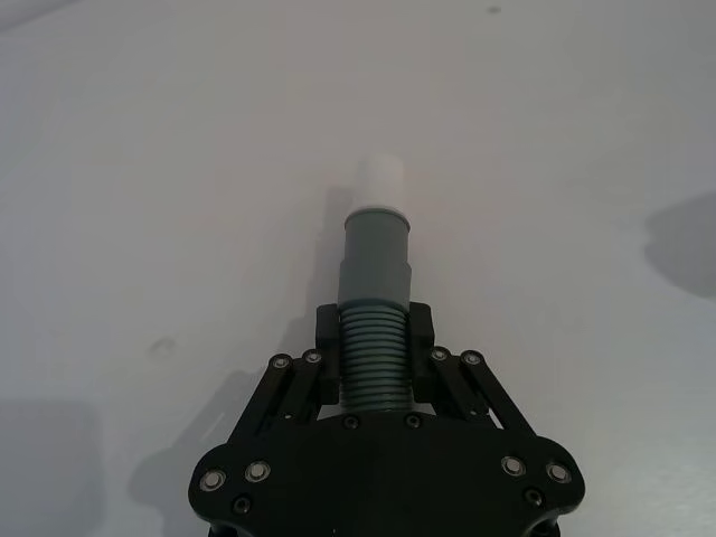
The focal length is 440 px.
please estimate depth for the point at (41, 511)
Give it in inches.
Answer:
Approx. 6.2 in
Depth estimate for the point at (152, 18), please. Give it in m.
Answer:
Approx. 0.286 m
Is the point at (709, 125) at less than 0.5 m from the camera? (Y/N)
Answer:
Y
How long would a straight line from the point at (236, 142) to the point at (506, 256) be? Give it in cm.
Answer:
Approx. 14.9 cm
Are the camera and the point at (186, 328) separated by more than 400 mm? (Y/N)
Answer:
N
